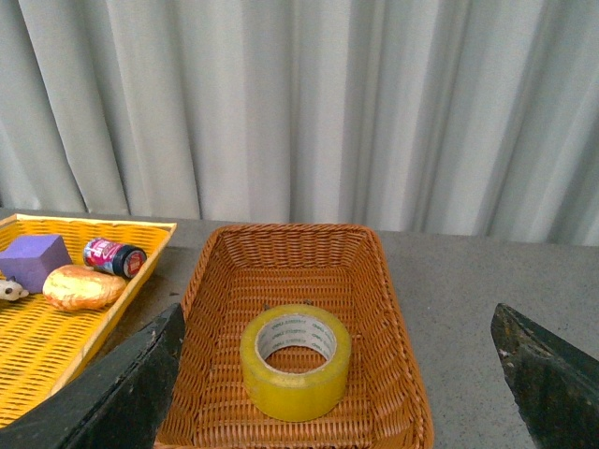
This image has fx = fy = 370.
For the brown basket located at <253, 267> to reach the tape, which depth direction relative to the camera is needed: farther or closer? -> Closer.
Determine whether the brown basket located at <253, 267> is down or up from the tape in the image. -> Up.
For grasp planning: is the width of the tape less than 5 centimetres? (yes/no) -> No.
